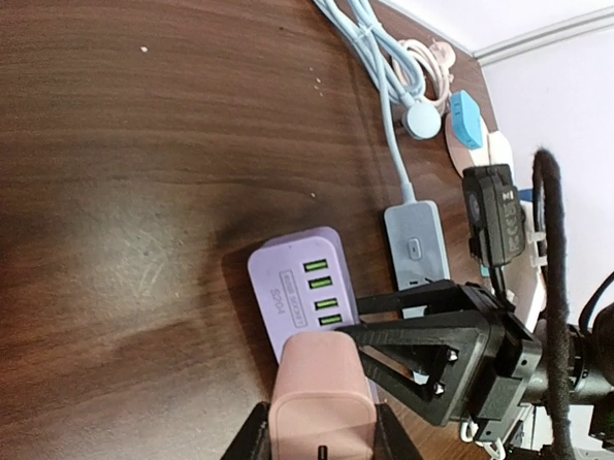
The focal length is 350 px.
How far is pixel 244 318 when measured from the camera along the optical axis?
0.675ft

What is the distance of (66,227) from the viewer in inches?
5.78

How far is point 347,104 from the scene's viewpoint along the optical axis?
291 mm

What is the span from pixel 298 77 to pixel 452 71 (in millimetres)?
333

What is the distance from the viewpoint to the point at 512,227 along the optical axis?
0.518 feet

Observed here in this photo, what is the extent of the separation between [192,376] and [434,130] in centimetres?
29.6

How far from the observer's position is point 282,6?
25.6 centimetres

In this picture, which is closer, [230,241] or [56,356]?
[56,356]

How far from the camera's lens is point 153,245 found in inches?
6.94

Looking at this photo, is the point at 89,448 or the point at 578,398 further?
the point at 578,398

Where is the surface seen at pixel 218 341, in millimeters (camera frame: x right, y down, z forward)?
(-53, 66, 193)

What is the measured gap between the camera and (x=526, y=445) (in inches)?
22.76

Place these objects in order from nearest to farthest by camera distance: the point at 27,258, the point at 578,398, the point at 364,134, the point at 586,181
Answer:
1. the point at 27,258
2. the point at 578,398
3. the point at 364,134
4. the point at 586,181

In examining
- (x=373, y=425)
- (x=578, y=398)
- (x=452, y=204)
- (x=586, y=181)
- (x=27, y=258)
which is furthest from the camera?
(x=586, y=181)

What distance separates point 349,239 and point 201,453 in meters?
0.188

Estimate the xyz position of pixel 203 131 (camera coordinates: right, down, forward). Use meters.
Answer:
(-0.064, -0.061, 0.203)

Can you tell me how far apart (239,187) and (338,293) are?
91 mm

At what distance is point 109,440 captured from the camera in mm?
141

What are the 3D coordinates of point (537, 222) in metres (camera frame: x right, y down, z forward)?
(0.121, -0.005, 0.155)

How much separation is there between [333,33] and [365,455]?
328 millimetres

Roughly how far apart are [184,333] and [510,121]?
684 millimetres

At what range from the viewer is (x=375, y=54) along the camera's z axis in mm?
282

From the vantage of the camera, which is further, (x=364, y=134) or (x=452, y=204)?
(x=452, y=204)
